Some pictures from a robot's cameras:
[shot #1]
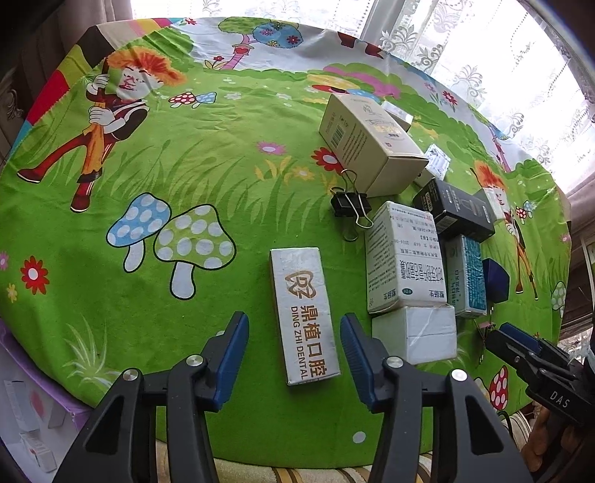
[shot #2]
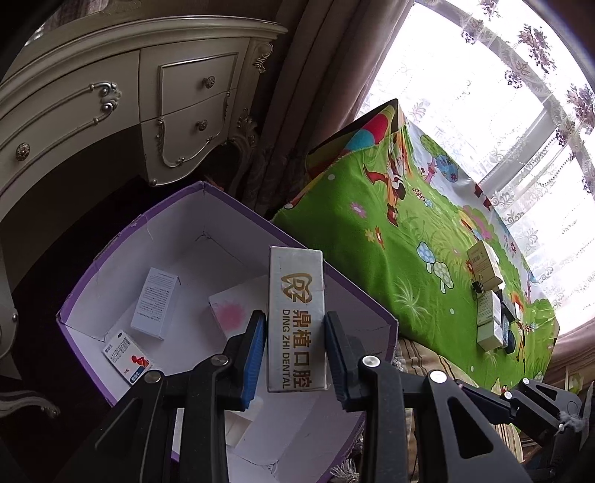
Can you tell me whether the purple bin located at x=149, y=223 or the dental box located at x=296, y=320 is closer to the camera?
dental box

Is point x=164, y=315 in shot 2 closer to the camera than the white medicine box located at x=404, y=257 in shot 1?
nope

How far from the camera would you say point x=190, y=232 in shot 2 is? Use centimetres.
30.9

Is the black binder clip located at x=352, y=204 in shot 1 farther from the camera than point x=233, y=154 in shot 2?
nope

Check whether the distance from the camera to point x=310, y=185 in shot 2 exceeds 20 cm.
yep

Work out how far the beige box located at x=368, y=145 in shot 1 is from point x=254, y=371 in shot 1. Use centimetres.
17.6

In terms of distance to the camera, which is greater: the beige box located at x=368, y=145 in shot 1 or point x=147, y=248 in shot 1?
beige box located at x=368, y=145 in shot 1

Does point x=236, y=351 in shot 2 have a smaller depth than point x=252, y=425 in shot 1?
yep

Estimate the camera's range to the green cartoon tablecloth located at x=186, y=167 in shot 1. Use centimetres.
16.7

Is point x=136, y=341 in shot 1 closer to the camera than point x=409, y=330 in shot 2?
yep

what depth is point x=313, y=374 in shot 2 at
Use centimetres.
10.6

